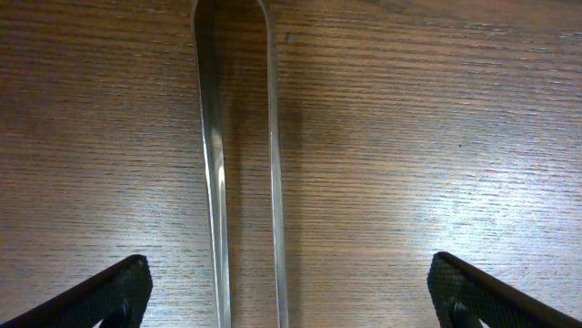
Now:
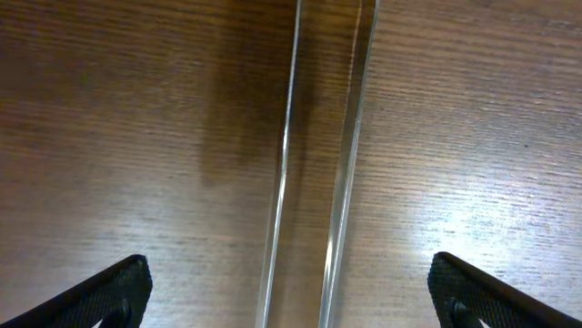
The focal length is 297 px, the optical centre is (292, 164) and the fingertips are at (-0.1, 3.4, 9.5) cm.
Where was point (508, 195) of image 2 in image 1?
[449, 193]
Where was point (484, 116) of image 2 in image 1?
[413, 119]
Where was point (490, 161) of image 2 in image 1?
[426, 162]
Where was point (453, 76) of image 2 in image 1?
[376, 83]
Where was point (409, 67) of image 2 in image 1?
[331, 77]
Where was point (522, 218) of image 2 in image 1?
[466, 213]
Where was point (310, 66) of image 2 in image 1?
[230, 81]
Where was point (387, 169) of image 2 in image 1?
[325, 174]
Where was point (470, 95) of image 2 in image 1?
[396, 99]
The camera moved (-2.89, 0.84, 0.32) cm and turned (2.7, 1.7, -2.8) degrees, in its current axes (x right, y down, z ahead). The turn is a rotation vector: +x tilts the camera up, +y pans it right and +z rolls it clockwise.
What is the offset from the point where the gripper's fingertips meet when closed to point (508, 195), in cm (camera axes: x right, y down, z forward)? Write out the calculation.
Match in image 1: (449, 193)
Lens distortion: small
With the camera's turn undone = (449, 193) rotated by (-2.7, -1.7, 2.8) degrees = (437, 214)
Disparity in x = 437 - 508 = -71 px
Pixels from centre = 437 - 292 = 145 px
Depth = (focal length · move right - pixels from centre · move ahead) / disparity = (297 · (-2.89) - 145 · 0.32) / (-71) = (-858.33 - 46.4) / (-71) = -904.73 / (-71) = 12.7 cm
Right of the camera ≈ 9.4 cm
Down from the camera ≈ 1.3 cm
Offset = (right, down, depth) - fingertips = (9.4, 1.3, 12.7) - (-0.1, 3.4, 9.5) = (9.5, -2.1, 3.2) cm
Between the fingers? no
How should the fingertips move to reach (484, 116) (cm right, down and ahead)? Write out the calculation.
Match in image 1: (413, 119)
Lens distortion: small
With the camera's turn undone = (413, 119) rotated by (-2.7, -1.7, 2.8) degrees = (404, 139)
Disparity in x = 404 - 484 = -80 px
Pixels from centre = 404 - 292 = 112 px
Depth = (focal length · move right - pixels from centre · move ahead) / disparity = (297 · (-2.89) - 112 · 0.32) / (-80) = (-858.33 - 35.84) / (-80) = -894.17 / (-80) = 11.2 cm
Right of the camera = (x - centre x) · depth / focal length = (484 - 292) · 11.2 / 297 = 7.2 cm
Down from the camera = (y - centre y) · depth / focal length = (116 - 164) · 11.2 / 297 = -1.8 cm
Offset = (right, down, depth) - fingertips = (7.2, -1.8, 11.2) - (-0.1, 3.4, 9.5) = (7.3, -5.2, 1.7) cm
Between the fingers? no
